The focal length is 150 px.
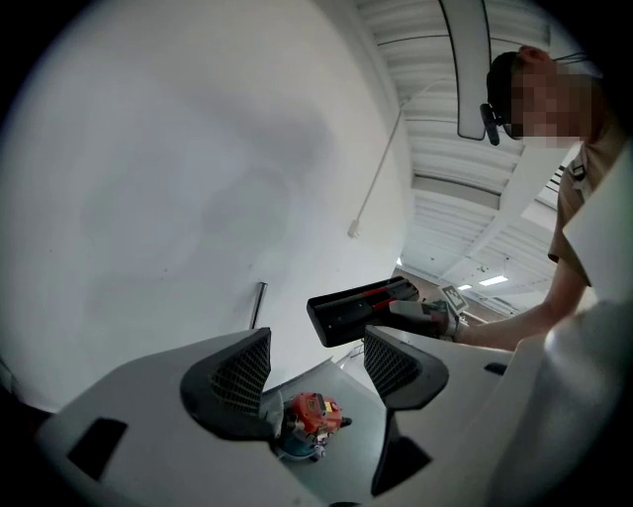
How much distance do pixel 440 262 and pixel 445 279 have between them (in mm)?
1639

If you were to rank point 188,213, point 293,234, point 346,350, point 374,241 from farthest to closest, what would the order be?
point 346,350
point 374,241
point 293,234
point 188,213

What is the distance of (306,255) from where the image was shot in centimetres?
68.8

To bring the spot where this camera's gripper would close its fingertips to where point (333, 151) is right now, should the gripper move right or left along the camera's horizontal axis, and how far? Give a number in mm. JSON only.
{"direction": "right", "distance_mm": 69}

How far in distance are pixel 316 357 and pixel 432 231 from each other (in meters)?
3.096

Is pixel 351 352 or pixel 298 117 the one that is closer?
pixel 298 117

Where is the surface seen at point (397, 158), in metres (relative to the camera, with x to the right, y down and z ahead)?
(0.715, -0.856, 1.094)

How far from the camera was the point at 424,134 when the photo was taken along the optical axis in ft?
3.446

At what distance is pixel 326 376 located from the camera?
134.1 centimetres

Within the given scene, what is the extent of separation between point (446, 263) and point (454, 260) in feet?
1.421

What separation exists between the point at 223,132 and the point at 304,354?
53.08 inches

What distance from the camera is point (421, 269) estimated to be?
5.051 metres

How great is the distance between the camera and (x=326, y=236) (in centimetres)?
74.8

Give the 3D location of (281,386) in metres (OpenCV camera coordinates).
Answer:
(-0.300, 1.129, 1.021)

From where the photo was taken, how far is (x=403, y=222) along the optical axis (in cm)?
186.5

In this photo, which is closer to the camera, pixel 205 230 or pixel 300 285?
pixel 205 230

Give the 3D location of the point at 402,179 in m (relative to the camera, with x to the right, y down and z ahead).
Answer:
(0.897, -0.794, 1.342)

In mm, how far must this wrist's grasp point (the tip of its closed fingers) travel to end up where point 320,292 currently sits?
807

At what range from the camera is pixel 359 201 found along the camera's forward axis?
86.1 centimetres

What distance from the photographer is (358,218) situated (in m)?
0.917

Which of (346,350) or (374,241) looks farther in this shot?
(346,350)

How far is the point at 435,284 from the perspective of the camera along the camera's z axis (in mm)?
4946

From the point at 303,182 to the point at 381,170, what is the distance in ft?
2.423

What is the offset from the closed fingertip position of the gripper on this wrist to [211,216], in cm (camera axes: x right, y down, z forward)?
(-29.4, -16.0, 24.1)

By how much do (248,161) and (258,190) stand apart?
90 mm

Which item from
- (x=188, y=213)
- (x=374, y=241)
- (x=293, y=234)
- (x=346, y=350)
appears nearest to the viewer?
(x=188, y=213)

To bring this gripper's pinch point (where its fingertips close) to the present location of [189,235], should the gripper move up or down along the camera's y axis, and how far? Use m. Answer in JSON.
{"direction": "up", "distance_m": 0.107}
